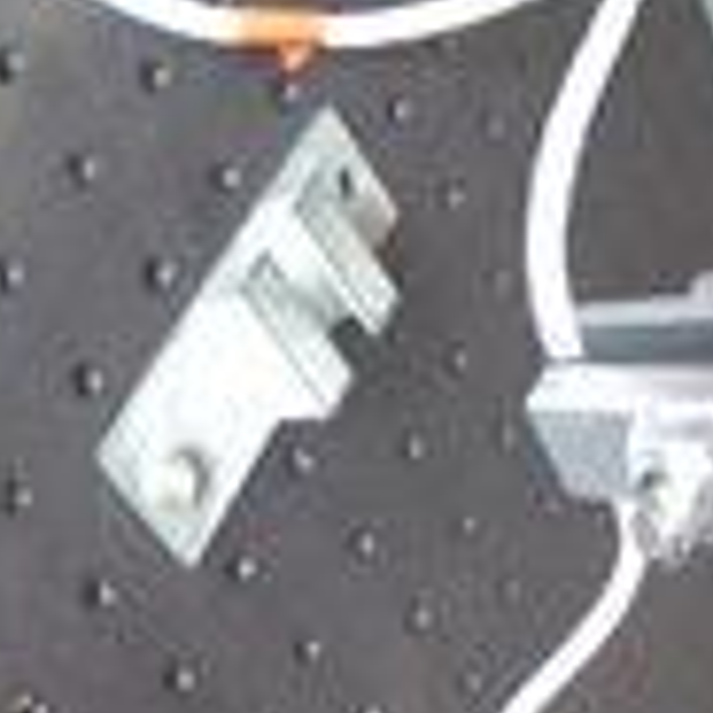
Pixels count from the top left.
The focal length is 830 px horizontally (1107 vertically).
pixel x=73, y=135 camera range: 17.8 centimetres
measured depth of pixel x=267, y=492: 20.2 centimetres
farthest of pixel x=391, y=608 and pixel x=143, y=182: pixel x=391, y=608
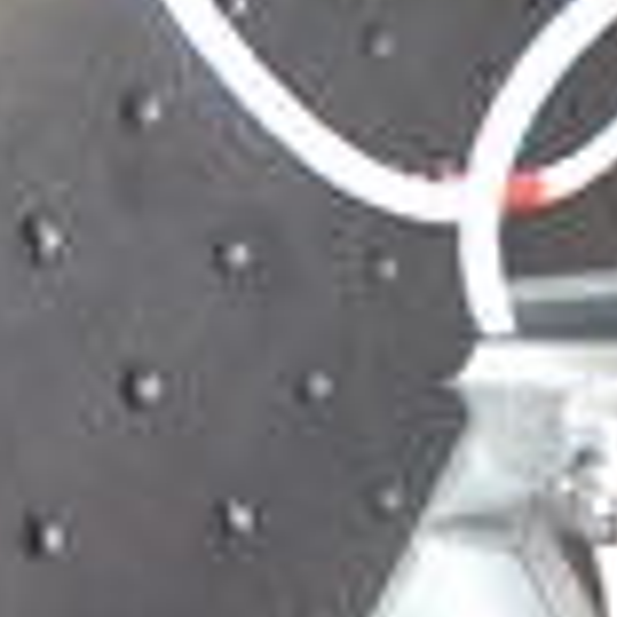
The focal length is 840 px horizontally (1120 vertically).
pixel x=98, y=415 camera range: 13.4 centimetres
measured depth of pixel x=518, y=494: 18.1 centimetres
